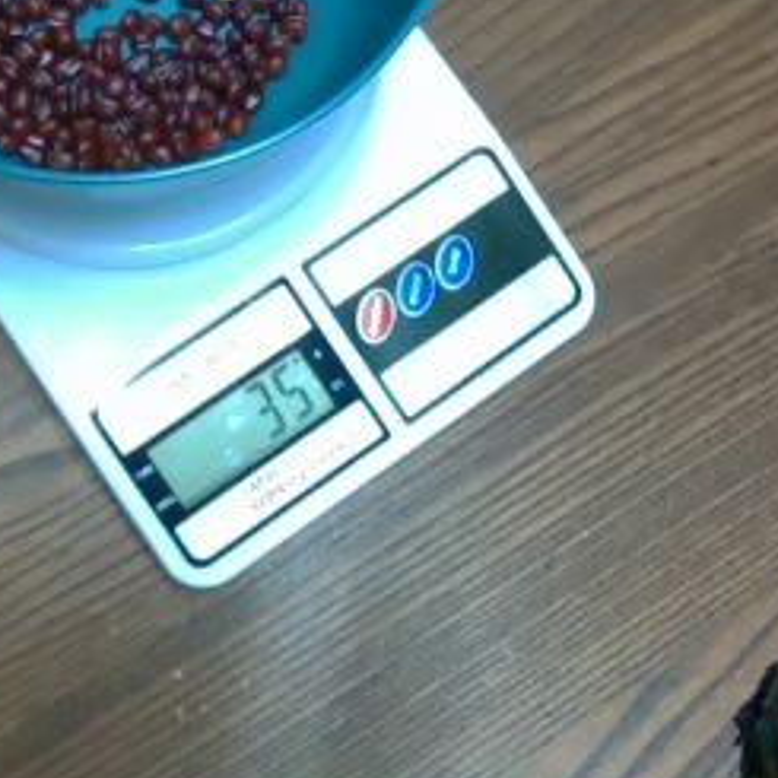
Q: Which way sideways should the white scale seen at (268, 312) move so that it sits halfway across the photo horizontally?
A: right
Q: Does the display exceed the width that fits between gripper fingers opened to 1 cm? Write 1 for yes and 0 for no.
A: 1
Q: With respect to the display seen at (274, 408), what is the relative position of the white scale seen at (268, 312) along the camera's left/right, up/down and forward/back axes? In cm, please. Roughly is fine.
A: left 0 cm, up 3 cm and forward 0 cm
